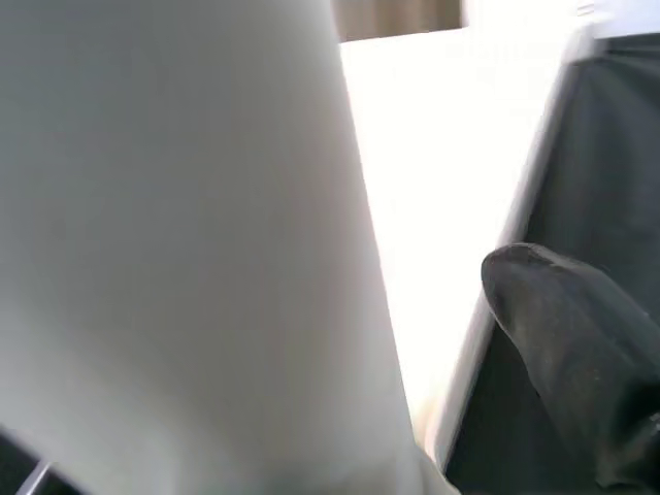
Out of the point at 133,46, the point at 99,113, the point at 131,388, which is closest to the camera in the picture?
the point at 133,46

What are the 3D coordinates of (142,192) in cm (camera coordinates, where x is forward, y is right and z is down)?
(6.7, -3.1, -0.8)

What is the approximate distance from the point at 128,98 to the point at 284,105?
2.3cm

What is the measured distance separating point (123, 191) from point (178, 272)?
0.054ft

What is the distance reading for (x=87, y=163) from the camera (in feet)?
0.210

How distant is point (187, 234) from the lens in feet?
0.232

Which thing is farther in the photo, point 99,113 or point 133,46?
point 99,113

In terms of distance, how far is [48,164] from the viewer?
0.063 m

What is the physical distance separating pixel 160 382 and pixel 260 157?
0.159 feet

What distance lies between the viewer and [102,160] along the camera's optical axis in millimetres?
64

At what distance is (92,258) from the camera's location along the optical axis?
0.071 m

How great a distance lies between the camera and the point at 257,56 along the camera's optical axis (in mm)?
37

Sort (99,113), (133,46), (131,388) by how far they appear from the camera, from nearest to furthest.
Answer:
(133,46) → (99,113) → (131,388)

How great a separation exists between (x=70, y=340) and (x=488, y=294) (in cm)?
8.6

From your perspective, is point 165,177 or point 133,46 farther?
point 165,177

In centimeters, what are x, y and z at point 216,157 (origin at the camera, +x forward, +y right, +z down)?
(6.8, -1.9, -1.4)

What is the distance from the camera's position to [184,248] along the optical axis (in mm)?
71

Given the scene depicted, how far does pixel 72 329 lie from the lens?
3.05 inches

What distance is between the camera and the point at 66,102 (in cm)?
5.8

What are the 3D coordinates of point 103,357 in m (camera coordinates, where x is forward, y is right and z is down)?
(0.080, -0.044, 0.022)

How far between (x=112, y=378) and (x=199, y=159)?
50 mm

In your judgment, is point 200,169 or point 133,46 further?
point 200,169
